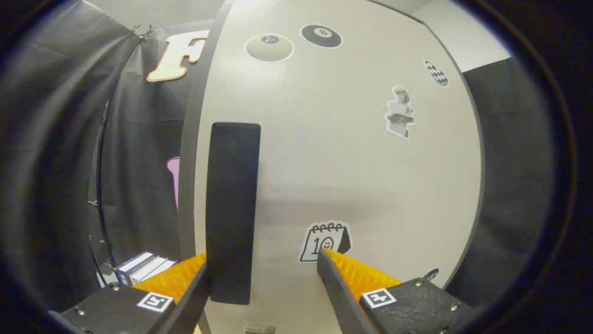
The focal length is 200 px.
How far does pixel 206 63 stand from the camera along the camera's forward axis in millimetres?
113

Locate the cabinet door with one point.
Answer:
(360, 193)

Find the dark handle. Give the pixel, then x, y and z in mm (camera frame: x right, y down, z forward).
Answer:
(233,211), at (-30, 24, 88)

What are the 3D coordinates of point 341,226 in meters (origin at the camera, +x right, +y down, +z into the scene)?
(0.031, 0.045, 0.124)

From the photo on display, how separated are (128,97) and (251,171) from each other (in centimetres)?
77.4

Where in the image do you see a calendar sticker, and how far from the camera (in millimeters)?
(325, 242), 122 millimeters

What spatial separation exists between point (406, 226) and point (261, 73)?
17.0 cm

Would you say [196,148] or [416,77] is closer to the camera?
[196,148]

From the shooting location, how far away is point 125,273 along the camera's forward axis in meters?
0.257

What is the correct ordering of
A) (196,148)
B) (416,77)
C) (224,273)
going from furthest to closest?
(416,77)
(196,148)
(224,273)

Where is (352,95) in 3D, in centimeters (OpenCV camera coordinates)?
(4.2, -5.9, 12.8)

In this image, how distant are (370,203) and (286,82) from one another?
111 millimetres

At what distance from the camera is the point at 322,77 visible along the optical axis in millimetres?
125

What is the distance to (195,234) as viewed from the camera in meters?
0.107

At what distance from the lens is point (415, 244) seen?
0.445 feet

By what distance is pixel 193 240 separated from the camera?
0.106 m

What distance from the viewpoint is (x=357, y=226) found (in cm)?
12.6

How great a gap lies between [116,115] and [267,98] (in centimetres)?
73.8

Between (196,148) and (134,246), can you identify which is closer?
(196,148)

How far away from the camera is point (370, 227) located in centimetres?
12.8
